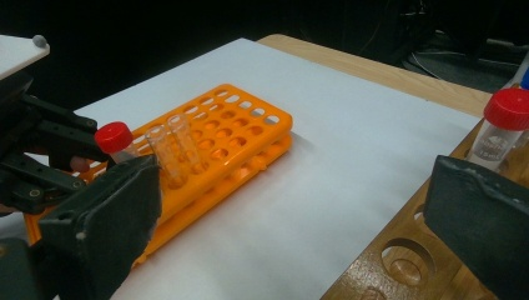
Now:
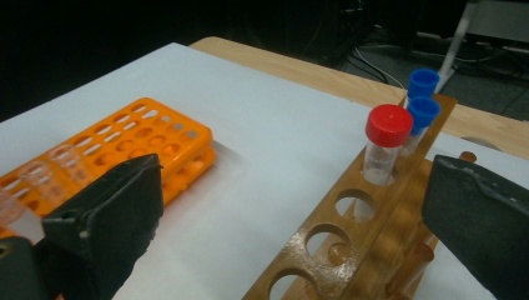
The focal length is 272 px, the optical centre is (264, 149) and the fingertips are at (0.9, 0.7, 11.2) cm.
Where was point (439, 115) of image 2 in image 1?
out of view
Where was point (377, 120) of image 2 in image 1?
[503, 102]
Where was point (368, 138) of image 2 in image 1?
[488, 120]
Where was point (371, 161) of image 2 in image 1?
[483, 146]
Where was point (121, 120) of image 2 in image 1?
[206, 102]
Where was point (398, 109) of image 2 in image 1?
[525, 93]
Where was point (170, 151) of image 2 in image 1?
[252, 134]
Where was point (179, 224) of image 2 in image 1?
[257, 201]
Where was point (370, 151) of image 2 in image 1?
[484, 135]
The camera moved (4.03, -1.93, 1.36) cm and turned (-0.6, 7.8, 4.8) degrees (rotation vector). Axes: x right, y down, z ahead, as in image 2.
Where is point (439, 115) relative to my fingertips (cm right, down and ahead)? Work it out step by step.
In image 1: out of view, so can't triangulate
Depth by eye: about 20.0 cm
Right of the camera = (x - centre x) * depth / focal length = (439 - 264) * 20.0 / 272 = 12.9 cm
Down from the camera = (y - centre y) * depth / focal length = (115 - 149) * 20.0 / 272 = -2.5 cm
Offset = (right, down, depth) - fingertips = (12.9, -2.5, 20.0) - (0.9, 0.7, 11.2) = (12.0, -3.2, 8.8) cm
Is that point where the fingertips would close? no
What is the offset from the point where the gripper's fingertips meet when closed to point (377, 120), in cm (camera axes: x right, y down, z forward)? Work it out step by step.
In image 1: (503, 102)
Lens distortion: small
With the camera's turn undone = (503, 102) rotated by (0.6, -7.8, -4.8) degrees = (440, 87)
Parallax in x = 440 - 377 = 63 px
Pixels from centre = 440 - 264 = 176 px
Depth = (focal length * move right - pixels from centre * move ahead) / parallax = (272 * 4.03 - 176 * 1.36) / 63 = (1096.16 - 239.36) / 63 = 856.8 / 63 = 13.6 cm
Right of the camera = (x - centre x) * depth / focal length = (377 - 264) * 13.6 / 272 = 5.6 cm
Down from the camera = (y - centre y) * depth / focal length = (120 - 149) * 13.6 / 272 = -1.4 cm
Offset = (right, down, depth) - fingertips = (5.6, -1.4, 13.6) - (0.9, 0.7, 11.2) = (4.7, -2.1, 2.4) cm
Is that point where the fingertips would close? no
